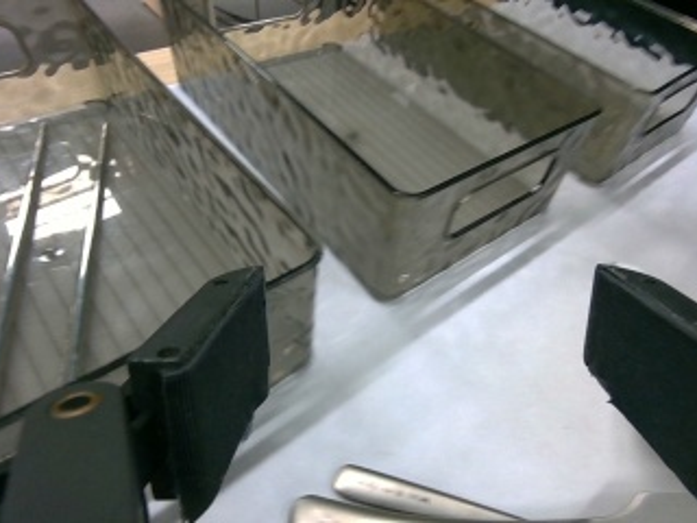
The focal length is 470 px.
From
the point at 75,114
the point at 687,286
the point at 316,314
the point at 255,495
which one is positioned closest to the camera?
the point at 255,495

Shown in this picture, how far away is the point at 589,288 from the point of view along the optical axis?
10.45 inches

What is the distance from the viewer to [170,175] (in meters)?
0.288

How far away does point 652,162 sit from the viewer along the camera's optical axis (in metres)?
0.355

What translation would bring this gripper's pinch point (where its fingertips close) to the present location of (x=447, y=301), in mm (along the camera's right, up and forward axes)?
(33, -15, 141)

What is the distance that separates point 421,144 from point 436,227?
138mm

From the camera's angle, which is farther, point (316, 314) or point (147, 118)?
point (147, 118)

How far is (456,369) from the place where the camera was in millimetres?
225

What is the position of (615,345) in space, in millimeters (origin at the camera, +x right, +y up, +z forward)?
(51, -16, 86)

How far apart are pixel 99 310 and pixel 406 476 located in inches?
6.31

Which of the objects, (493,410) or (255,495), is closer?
(255,495)

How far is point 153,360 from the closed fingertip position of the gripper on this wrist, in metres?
0.065

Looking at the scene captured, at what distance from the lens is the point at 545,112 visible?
28.1 centimetres

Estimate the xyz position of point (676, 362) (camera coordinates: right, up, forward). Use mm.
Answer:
(53, -16, 71)

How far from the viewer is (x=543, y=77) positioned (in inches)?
10.74

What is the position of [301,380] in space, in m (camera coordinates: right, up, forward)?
(-0.021, -0.054, 0.218)

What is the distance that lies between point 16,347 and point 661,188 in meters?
0.408

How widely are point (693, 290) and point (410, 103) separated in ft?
0.790

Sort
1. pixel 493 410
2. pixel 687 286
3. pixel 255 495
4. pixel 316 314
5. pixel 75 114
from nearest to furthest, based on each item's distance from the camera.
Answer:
pixel 255 495, pixel 493 410, pixel 316 314, pixel 687 286, pixel 75 114

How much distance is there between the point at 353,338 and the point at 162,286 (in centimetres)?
9.9

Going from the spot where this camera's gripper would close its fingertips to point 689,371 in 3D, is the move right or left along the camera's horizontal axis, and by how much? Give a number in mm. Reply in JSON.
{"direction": "right", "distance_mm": 32}

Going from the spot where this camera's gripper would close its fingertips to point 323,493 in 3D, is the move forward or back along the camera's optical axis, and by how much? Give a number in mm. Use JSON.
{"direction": "forward", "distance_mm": 76}

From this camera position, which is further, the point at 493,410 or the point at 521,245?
the point at 521,245

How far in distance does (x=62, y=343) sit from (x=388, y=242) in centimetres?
15.2

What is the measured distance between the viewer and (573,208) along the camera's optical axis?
12.23 inches

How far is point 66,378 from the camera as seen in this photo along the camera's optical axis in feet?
0.688

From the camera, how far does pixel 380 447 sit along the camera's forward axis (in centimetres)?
20.0
